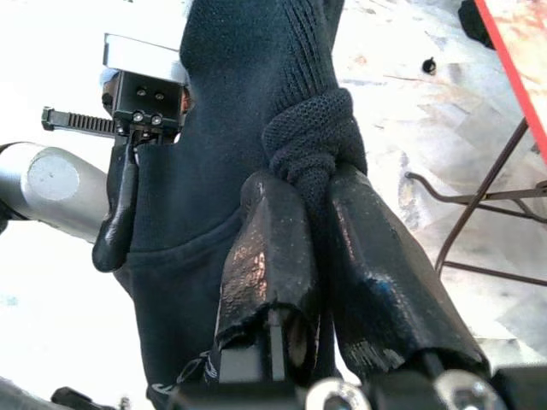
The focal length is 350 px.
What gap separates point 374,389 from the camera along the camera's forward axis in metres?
0.061

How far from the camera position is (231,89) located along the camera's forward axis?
0.117 meters

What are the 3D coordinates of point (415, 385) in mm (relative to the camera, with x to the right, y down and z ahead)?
(25, 33, 61)

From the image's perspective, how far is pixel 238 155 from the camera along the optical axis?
0.123 meters

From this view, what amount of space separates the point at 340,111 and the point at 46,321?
106.0 cm

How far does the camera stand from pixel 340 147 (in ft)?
0.274

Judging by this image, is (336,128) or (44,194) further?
(44,194)

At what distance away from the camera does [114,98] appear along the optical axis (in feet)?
0.721

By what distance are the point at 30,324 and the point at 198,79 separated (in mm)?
1027

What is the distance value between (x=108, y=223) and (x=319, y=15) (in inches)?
6.80

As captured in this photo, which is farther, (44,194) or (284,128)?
(44,194)

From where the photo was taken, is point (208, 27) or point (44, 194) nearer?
point (208, 27)

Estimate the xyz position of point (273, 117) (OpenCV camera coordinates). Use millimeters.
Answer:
(0, -22, 90)

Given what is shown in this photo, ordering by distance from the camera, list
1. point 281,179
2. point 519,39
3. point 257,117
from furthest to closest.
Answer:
point 519,39 → point 257,117 → point 281,179

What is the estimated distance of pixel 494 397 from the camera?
0.190 ft

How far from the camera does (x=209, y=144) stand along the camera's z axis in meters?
0.135

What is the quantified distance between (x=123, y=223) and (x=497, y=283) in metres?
1.259

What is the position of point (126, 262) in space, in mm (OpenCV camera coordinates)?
(-87, 37, 204)

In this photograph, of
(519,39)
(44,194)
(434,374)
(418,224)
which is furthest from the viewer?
(418,224)

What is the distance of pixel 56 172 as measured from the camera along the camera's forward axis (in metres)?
0.333

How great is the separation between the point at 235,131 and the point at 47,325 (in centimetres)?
101.2

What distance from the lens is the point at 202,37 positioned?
115mm

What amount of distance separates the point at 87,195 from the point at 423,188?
1.204 meters
